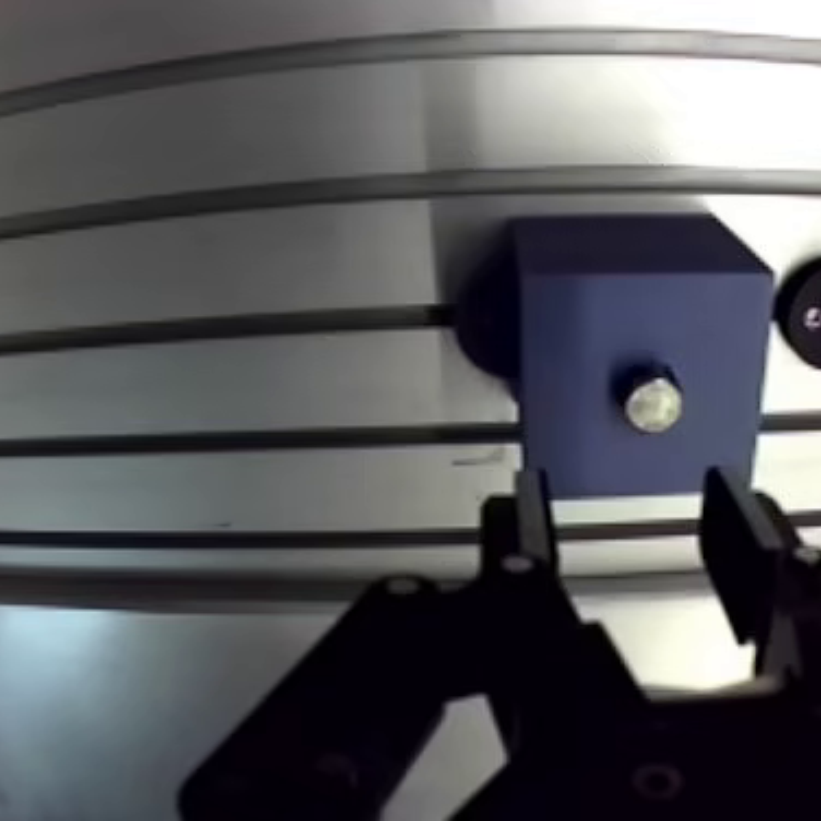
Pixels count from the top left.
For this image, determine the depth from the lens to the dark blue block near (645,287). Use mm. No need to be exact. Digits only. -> 233
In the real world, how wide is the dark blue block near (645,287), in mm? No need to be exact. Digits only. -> 74
